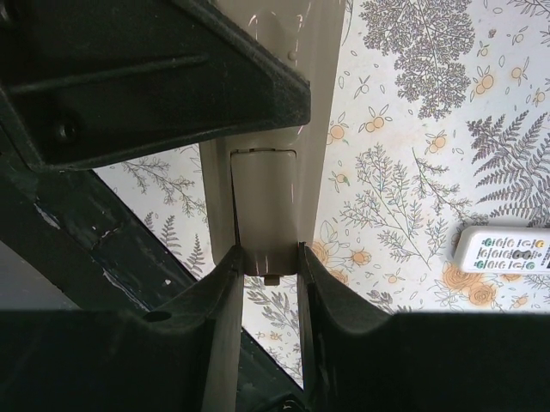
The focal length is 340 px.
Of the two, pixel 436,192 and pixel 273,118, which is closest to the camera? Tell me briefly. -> Pixel 273,118, it seems.
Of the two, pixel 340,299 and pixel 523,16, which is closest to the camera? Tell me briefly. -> Pixel 340,299, it seems.
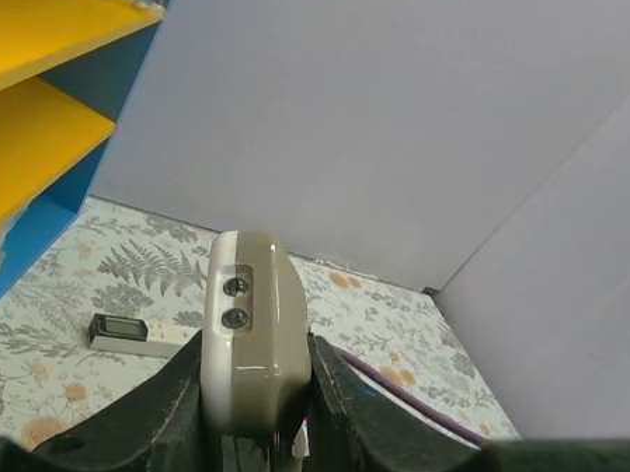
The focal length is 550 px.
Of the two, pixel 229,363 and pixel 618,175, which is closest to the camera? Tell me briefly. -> Pixel 229,363, it seems.
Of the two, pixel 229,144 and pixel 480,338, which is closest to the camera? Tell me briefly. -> Pixel 229,144, it seems.
